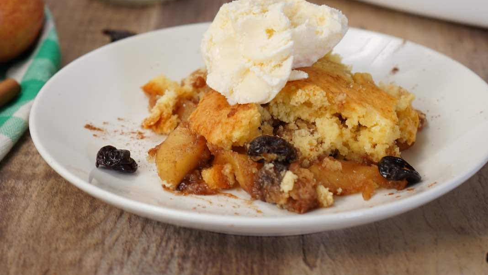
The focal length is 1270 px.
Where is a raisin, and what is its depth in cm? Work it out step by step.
Pixel: (270, 149)
Endpoints: (246, 145), (296, 152)
Span in the image = √((296 − 246)² + (152 − 145)²) = 50 px
Actual span ≈ 2.1 cm
Distance from the camera = focal length × actual span ÷ span in the image = 1270 × 2.1 ÷ 50 = 53.3 cm
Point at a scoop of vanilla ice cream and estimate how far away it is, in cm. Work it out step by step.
Pixel: (267, 43)
Endpoints: (208, 71), (338, 10)
Span in the image = √((338 − 208)² + (71 − 10)²) = 144 px
Actual span ≈ 6.1 cm
Distance from the camera = focal length × actual span ÷ span in the image = 1270 × 6.1 ÷ 144 = 53.8 cm
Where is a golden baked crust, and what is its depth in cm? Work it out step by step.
Pixel: (296, 119)
Endpoints: (151, 151), (417, 132)
Span in the image = √((417 − 151)² + (151 − 132)²) = 267 px
Actual span ≈ 11.3 cm
Distance from the camera = focal length × actual span ÷ span in the image = 1270 × 11.3 ÷ 267 = 53.7 cm
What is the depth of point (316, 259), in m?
0.50
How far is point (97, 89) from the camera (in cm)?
59.2
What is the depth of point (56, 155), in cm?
51.8
